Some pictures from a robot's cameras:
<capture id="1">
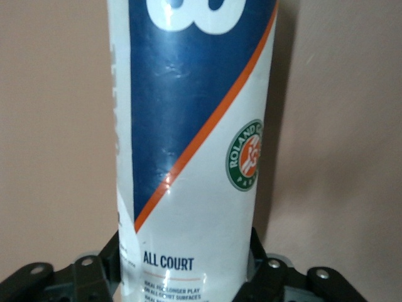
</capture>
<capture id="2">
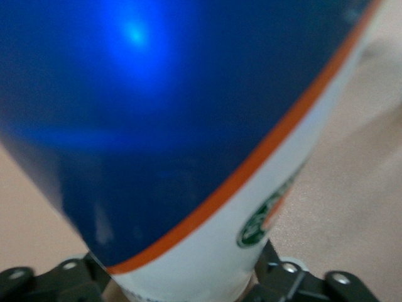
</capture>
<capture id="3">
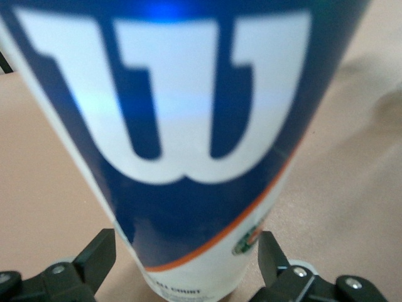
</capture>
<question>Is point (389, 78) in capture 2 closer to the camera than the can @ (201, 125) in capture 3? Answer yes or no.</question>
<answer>No</answer>
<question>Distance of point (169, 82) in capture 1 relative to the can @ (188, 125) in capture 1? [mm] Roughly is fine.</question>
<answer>16</answer>
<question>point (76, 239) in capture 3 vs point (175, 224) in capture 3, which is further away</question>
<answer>point (76, 239) in capture 3</answer>
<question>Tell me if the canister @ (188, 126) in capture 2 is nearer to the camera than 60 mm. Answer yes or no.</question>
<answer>No</answer>
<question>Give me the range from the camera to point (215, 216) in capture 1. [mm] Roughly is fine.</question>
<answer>100</answer>
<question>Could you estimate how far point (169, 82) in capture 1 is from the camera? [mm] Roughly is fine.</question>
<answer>85</answer>
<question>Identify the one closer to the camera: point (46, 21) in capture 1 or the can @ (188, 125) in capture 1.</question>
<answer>can @ (188, 125) in capture 1</answer>
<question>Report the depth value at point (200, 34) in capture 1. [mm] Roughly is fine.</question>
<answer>80</answer>
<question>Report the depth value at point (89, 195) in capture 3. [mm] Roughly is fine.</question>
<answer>231</answer>
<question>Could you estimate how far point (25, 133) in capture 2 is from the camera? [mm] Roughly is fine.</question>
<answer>90</answer>
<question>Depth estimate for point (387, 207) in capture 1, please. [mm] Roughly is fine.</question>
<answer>136</answer>
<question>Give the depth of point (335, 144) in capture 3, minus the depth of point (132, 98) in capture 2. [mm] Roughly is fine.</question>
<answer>199</answer>
